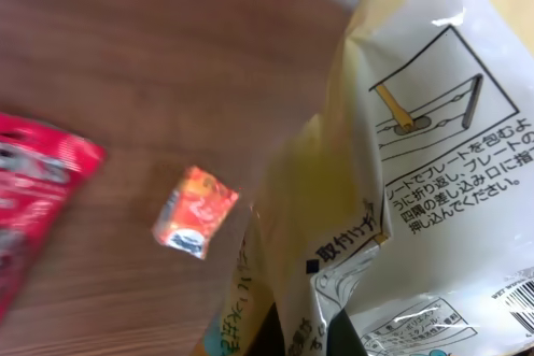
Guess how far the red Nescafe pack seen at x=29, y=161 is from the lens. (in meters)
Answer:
0.234 m
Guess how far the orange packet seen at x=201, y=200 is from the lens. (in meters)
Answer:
0.307 m
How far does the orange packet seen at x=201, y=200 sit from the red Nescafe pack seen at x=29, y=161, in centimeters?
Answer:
12.3 cm
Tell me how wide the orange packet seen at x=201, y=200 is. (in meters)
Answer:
0.050 m
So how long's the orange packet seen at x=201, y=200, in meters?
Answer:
0.072 m
